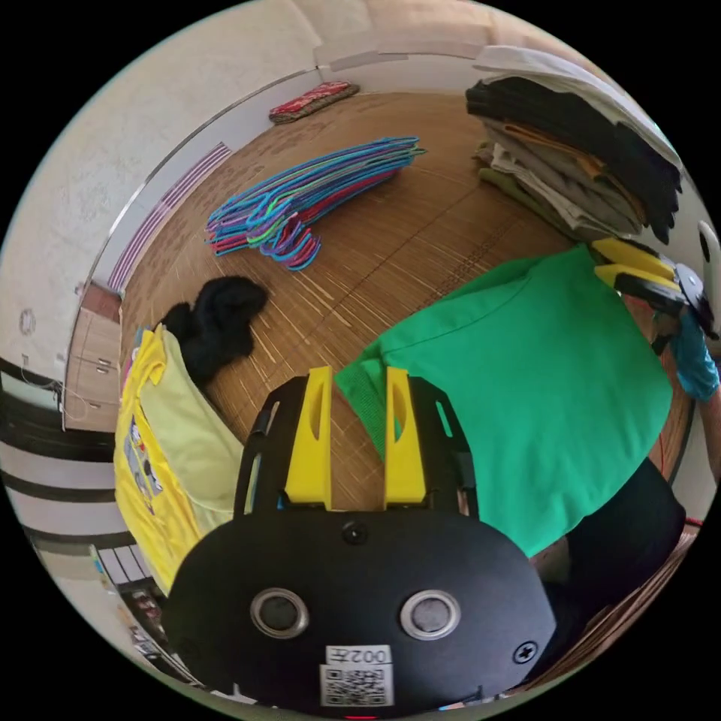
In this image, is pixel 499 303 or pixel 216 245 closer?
pixel 499 303

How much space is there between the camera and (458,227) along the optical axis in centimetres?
29.3

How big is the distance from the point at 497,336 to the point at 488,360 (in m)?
0.030

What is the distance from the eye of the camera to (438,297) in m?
0.272

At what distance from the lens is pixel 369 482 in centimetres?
23.9

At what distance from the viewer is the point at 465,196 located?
30.7 centimetres

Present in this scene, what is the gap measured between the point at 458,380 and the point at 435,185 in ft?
1.365

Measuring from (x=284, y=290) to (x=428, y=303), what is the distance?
0.250 metres

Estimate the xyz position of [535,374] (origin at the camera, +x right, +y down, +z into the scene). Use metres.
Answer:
(0.176, 0.007, 0.177)

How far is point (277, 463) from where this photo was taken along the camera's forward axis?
0.068 metres

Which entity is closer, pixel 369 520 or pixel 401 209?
pixel 369 520

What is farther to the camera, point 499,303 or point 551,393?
point 499,303

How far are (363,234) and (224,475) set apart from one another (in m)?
0.448

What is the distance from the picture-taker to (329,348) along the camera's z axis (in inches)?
11.68

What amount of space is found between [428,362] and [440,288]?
128mm

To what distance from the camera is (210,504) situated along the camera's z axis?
199 mm

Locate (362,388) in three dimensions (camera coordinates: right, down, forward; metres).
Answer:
(-0.003, 0.025, 0.245)

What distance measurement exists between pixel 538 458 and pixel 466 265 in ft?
0.886

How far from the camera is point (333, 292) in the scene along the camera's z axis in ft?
1.046

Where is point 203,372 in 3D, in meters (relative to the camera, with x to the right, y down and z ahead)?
(-0.297, 0.009, 0.322)

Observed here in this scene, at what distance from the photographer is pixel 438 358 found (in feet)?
0.700

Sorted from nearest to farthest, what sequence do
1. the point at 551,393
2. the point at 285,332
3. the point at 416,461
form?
the point at 416,461 < the point at 551,393 < the point at 285,332

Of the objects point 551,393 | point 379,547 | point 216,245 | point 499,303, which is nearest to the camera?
point 379,547
